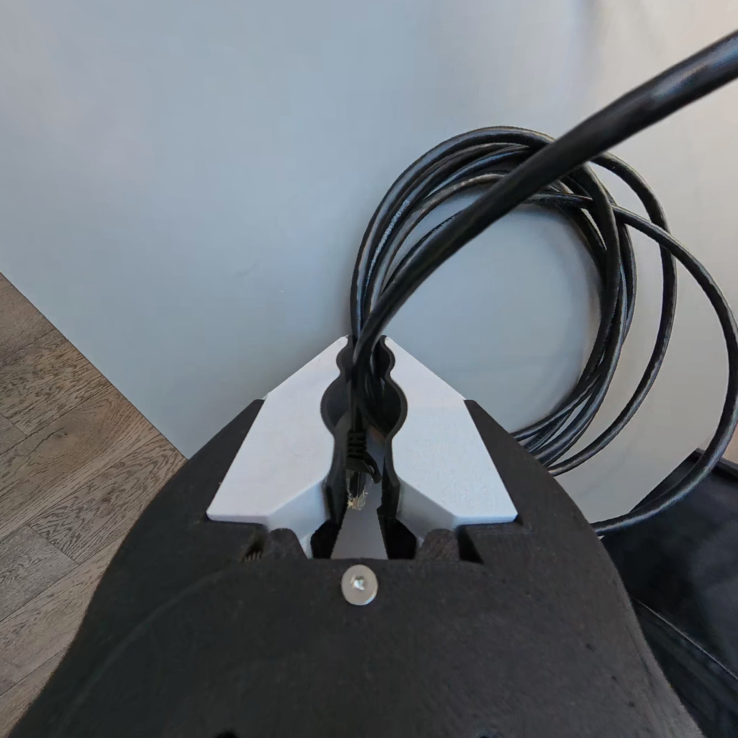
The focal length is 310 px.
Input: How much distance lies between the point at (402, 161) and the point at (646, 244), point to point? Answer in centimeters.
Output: 17.0 cm.
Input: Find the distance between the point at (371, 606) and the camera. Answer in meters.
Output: 0.048 m.
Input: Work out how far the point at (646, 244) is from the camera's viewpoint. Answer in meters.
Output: 0.198 m.
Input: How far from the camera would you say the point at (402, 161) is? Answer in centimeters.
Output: 14.8 cm.
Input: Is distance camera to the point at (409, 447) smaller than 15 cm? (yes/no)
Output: Yes.
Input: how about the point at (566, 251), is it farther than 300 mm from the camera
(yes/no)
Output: No.
